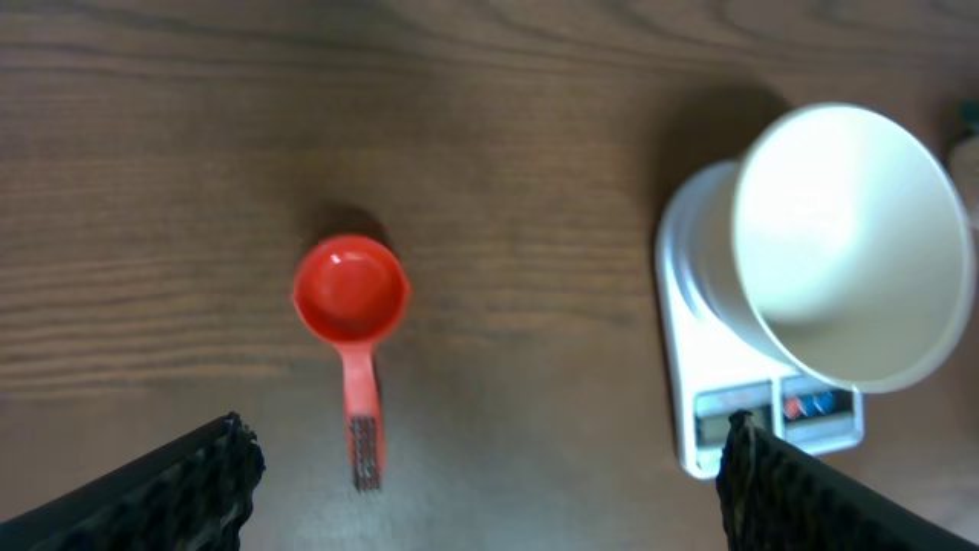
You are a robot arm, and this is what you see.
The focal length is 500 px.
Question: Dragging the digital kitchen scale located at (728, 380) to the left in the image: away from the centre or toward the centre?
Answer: Toward the centre

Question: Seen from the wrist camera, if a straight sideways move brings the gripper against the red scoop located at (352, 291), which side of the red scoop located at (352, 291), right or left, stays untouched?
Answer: Left

